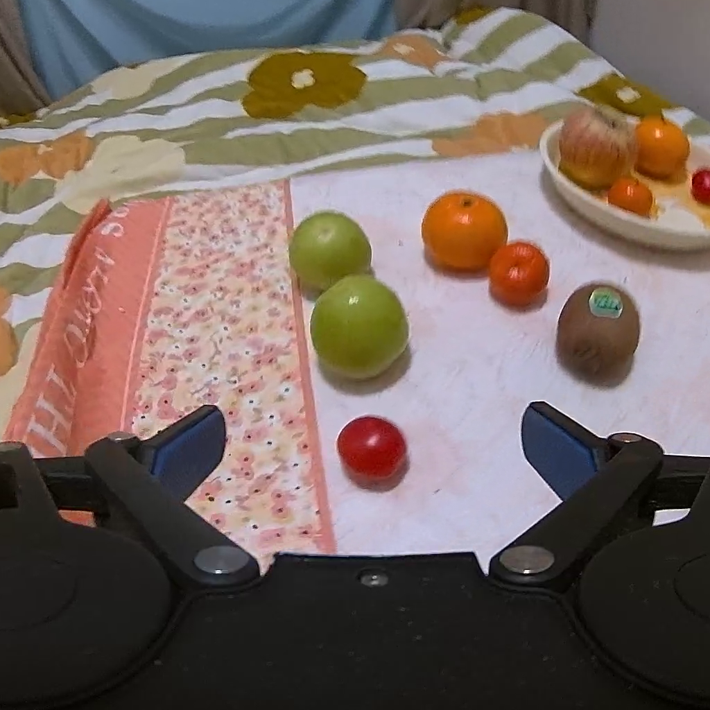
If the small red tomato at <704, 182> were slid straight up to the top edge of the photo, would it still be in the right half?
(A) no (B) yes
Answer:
(B) yes
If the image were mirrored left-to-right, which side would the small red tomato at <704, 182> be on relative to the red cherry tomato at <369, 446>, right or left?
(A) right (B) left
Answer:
(B) left
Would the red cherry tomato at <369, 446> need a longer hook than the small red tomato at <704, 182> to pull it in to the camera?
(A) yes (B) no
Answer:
(B) no
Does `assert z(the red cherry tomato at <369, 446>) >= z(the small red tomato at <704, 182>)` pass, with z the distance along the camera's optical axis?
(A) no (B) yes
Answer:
(A) no
